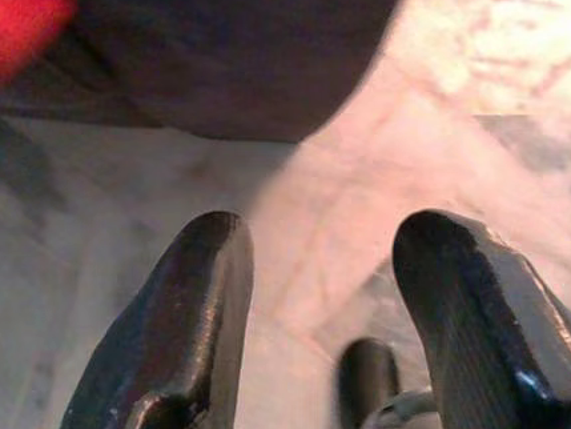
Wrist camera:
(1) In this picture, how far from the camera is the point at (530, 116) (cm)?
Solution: roughly 64.3 cm
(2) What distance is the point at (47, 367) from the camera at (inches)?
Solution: roughly 25.7 in
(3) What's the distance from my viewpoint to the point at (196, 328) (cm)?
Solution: roughly 6.5 cm
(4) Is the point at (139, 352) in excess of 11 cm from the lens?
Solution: no
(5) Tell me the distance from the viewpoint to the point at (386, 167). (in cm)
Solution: roughly 64.8 cm
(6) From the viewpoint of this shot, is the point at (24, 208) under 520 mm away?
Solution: no
